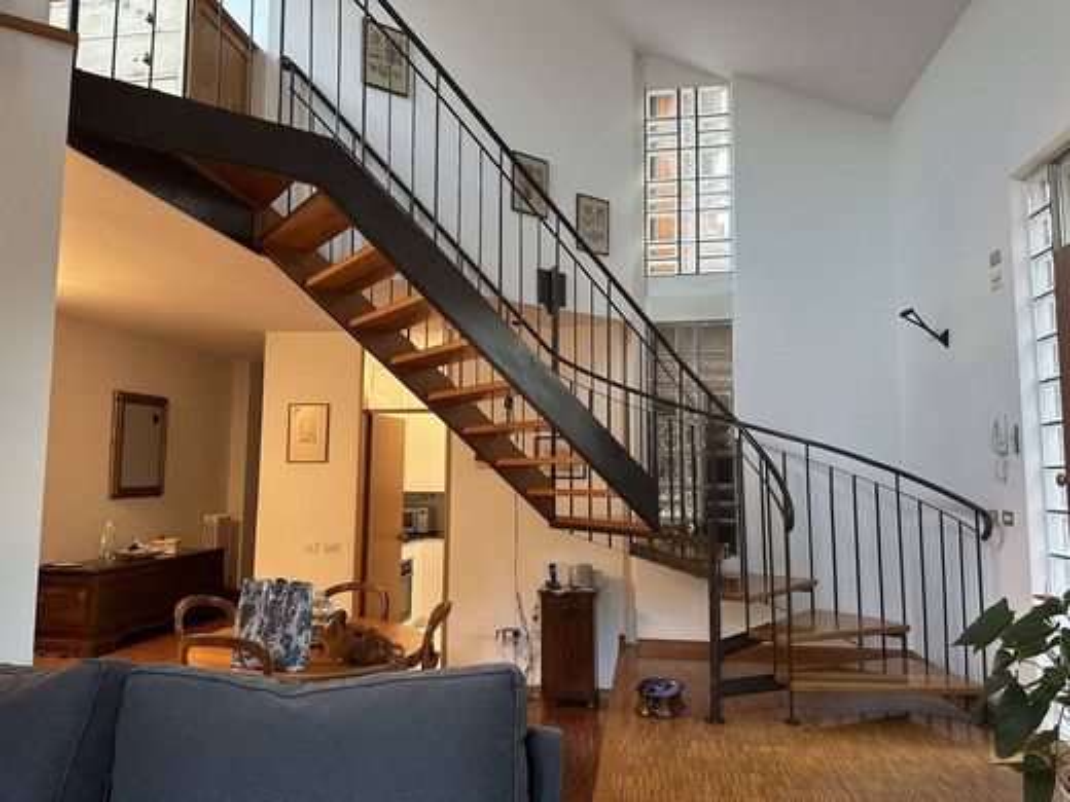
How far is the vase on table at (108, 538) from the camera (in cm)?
616.8
